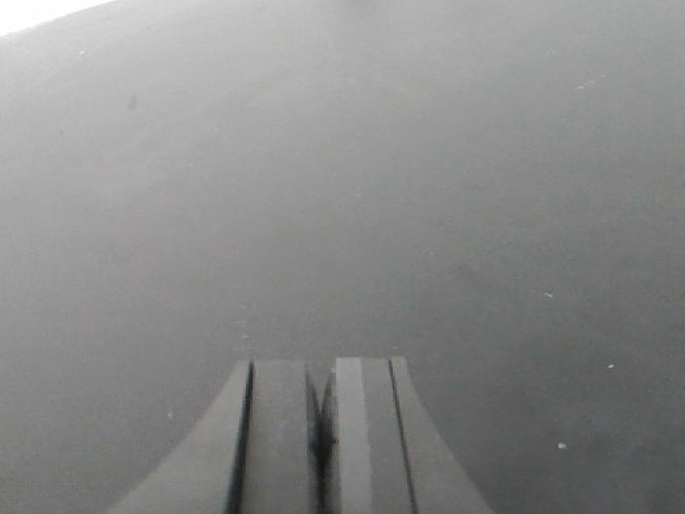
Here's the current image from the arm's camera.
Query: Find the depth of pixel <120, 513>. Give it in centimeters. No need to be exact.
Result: 8
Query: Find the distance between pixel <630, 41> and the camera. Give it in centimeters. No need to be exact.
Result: 43
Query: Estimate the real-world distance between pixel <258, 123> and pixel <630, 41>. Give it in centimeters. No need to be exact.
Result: 25
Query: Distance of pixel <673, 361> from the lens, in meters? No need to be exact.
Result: 0.24
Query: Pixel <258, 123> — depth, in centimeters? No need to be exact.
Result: 45
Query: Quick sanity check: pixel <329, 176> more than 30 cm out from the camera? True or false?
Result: True
